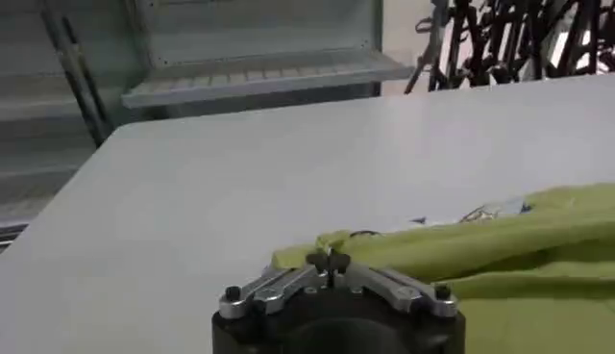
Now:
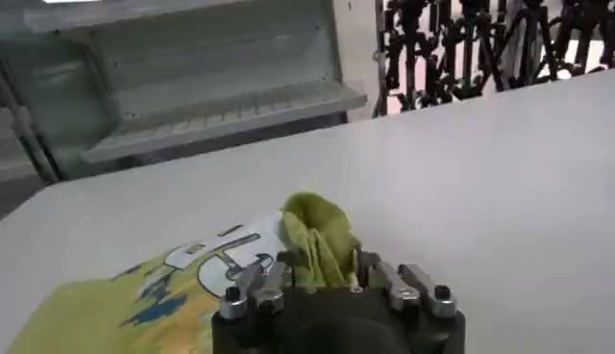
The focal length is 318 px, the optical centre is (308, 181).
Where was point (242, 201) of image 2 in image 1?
[349, 158]
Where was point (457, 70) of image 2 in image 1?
[501, 51]
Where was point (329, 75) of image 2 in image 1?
[368, 42]
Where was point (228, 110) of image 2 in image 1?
[267, 67]
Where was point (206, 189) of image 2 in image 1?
[301, 142]
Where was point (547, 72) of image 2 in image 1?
[586, 63]
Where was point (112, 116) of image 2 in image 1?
[145, 61]
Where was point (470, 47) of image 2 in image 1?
[518, 28]
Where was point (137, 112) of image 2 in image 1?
[170, 59]
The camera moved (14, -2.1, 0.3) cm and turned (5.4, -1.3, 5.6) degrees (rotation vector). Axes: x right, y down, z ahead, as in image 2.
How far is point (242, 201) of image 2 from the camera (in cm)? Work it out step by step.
Same point in image 1: (349, 158)
Lens distortion: small
Corrected for the turn = (349, 158) rotated by (-5.4, 1.3, -5.6) degrees = (355, 184)
Disparity in x = 355 - 242 = 113 px
Pixels from centre = 355 - 308 = 47 px
Depth = (focal length * move right - pixels from centre * move ahead) / disparity = (318 * 14 - 47 * 0.3) / 113 = (4452 - 14.1) / 113 = 4437.9 / 113 = 39.3 cm
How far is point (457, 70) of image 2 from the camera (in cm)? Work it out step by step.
Same point in image 1: (501, 51)
Lens distortion: small
Corrected for the turn = (501, 51) rotated by (-5.4, 1.3, -5.6) degrees = (492, 65)
Disparity in x = 492 - 457 = 35 px
Pixels from centre = 492 - 308 = 184 px
Depth = (focal length * move right - pixels from centre * move ahead) / disparity = (318 * 14 - 184 * 0.3) / 35 = (4452 - 55.2) / 35 = 4396.8 / 35 = 125.6 cm
